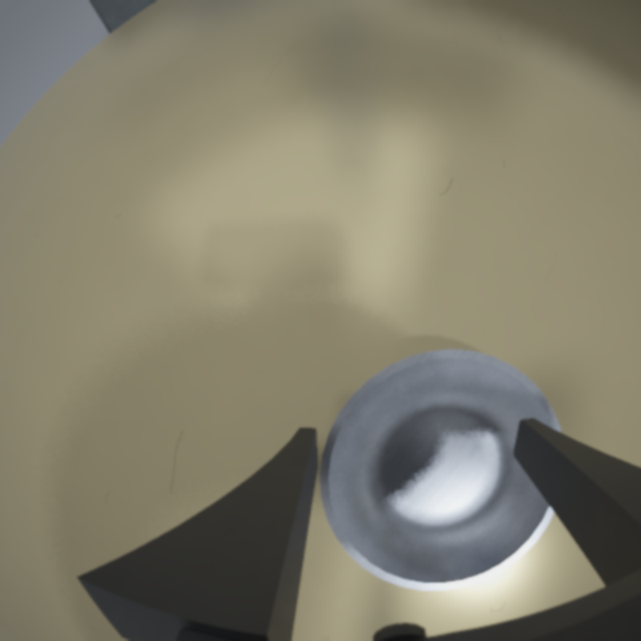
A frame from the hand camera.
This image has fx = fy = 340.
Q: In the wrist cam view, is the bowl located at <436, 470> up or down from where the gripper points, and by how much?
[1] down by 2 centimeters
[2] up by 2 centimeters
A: [1]
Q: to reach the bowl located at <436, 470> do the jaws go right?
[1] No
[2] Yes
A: [2]
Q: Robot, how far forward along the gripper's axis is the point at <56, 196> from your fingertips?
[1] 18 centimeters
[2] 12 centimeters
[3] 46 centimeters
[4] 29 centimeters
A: [2]
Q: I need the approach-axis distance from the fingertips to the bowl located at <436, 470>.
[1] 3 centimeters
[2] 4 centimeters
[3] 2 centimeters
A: [3]
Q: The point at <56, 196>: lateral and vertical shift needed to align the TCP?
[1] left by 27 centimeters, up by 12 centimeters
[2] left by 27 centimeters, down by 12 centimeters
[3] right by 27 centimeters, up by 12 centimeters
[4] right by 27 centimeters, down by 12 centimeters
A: [1]
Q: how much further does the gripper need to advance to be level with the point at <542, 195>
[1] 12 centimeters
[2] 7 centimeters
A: [2]
